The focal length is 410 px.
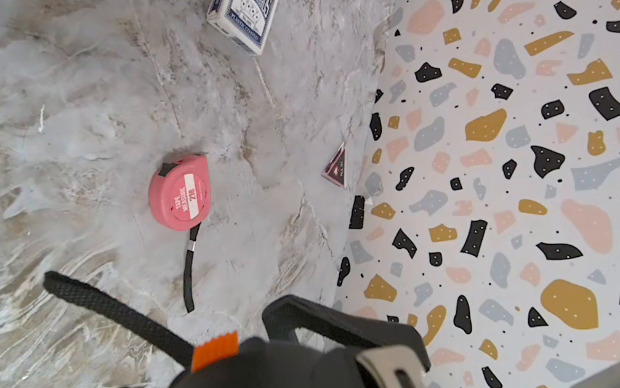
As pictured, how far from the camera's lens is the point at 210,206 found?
1.289 feet

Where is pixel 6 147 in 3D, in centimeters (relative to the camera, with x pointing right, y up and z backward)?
(-20.2, 2.9, -25.5)

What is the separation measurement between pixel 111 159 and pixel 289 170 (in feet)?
0.78

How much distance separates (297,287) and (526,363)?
319mm

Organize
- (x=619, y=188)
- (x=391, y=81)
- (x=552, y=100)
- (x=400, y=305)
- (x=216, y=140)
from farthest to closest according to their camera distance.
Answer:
(x=391, y=81)
(x=400, y=305)
(x=552, y=100)
(x=619, y=188)
(x=216, y=140)

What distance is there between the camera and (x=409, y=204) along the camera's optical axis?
69.9cm

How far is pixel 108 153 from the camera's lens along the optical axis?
0.32 m

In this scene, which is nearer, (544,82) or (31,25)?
(31,25)

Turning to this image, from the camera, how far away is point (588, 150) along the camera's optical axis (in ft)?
1.93

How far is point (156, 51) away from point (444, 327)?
54.7 centimetres

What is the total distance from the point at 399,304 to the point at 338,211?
0.18 m

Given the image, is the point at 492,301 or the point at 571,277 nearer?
the point at 571,277

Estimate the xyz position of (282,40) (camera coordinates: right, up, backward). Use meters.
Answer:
(-0.034, 0.163, -0.462)

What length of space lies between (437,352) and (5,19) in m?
0.65

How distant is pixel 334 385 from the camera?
0.263ft

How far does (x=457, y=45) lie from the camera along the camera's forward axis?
2.243 feet

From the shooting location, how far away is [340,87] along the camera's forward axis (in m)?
0.58

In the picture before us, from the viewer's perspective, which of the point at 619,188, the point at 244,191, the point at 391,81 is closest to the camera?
the point at 244,191

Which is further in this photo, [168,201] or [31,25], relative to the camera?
[168,201]

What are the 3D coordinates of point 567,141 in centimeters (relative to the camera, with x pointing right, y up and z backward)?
(34.7, 6.9, -60.1)

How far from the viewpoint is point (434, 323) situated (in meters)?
0.66

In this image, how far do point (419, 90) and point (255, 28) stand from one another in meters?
0.39

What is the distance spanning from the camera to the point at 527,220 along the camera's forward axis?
2.014ft
